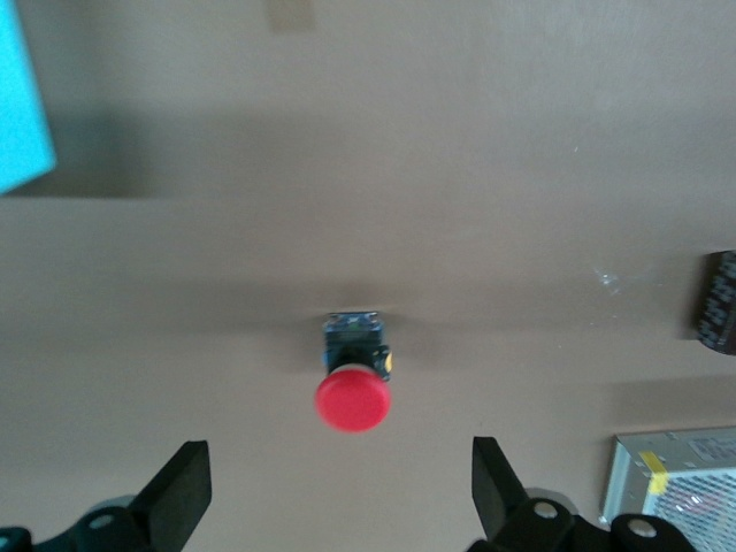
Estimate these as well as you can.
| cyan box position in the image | (22,98) |
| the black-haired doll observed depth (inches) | no black-haired doll in this image |
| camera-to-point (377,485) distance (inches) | 14 |
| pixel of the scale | scale not visible |
